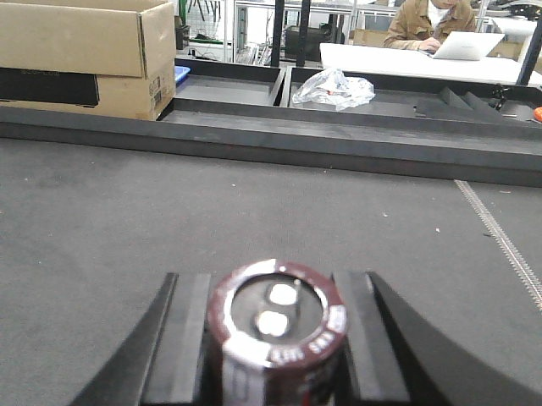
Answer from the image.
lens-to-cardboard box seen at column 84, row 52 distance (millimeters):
891
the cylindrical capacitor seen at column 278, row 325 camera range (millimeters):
86
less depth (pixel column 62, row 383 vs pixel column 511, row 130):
pixel column 62, row 383
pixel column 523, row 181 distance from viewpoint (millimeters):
918
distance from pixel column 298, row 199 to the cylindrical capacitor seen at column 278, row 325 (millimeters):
742
